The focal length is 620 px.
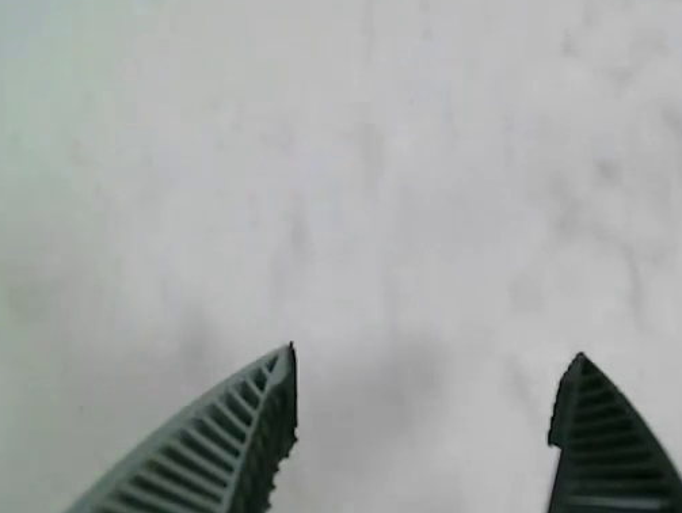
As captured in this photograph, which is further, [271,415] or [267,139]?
[267,139]

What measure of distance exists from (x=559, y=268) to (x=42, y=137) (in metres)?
0.144

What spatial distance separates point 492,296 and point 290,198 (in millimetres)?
57

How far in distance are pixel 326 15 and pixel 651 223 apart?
0.103 metres

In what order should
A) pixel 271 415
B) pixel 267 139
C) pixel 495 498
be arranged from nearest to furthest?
pixel 271 415 < pixel 495 498 < pixel 267 139

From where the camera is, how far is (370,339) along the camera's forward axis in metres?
0.149

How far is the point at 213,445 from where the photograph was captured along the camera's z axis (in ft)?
0.325

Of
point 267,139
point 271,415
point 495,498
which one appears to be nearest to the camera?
point 271,415

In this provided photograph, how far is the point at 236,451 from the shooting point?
0.100 m

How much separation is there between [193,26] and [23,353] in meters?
0.103

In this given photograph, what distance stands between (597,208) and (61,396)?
0.140 metres

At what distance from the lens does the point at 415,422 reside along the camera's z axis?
14.3cm

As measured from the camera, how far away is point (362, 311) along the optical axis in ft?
0.497

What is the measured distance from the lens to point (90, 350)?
15.3 centimetres

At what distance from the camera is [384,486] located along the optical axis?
140 mm

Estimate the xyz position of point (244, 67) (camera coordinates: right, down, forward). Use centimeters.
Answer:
(-2.8, -5.4, 17.5)

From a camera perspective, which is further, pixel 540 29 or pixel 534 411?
pixel 540 29

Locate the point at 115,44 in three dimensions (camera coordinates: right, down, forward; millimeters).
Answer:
(-67, -63, 181)

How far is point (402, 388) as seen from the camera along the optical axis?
0.146m

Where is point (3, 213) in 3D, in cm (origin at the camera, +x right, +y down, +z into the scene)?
(-9.3, -1.2, 16.7)

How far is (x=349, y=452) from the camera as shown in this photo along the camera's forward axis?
0.467 feet

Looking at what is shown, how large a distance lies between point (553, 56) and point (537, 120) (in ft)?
0.065

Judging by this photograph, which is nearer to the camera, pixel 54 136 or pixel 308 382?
pixel 308 382
